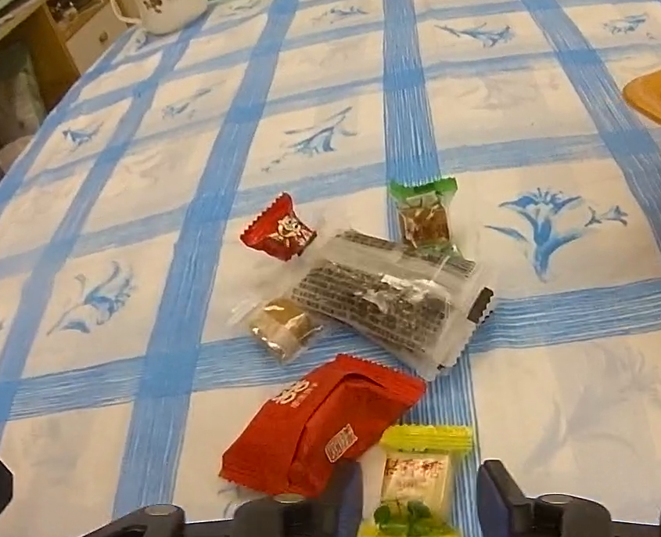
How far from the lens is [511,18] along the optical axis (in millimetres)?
426

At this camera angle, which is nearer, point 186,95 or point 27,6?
point 186,95

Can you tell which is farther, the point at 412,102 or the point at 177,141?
the point at 177,141

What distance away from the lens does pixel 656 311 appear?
20.5 centimetres

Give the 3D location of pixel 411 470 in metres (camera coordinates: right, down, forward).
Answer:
(0.025, 0.065, 0.179)

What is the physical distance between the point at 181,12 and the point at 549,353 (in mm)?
584

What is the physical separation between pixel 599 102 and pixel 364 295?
202 millimetres

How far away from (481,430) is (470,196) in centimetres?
12.7

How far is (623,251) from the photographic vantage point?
231mm

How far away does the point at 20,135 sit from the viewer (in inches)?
47.42

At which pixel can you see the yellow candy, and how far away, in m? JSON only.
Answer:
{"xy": [415, 485], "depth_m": 0.174}

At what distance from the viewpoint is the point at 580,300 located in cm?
22.0

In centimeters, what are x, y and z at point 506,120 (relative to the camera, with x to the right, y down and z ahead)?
(9.9, -8.7, 32.1)

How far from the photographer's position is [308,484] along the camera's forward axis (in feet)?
0.586

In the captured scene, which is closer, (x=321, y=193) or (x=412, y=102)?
(x=321, y=193)

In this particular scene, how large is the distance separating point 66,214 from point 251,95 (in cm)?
16.3

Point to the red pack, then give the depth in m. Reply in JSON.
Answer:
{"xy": [325, 427], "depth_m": 0.187}

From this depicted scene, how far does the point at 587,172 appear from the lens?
0.893 ft

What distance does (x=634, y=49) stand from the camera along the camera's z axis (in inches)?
13.92

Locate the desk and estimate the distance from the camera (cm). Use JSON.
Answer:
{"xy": [615, 419], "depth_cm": 18.1}
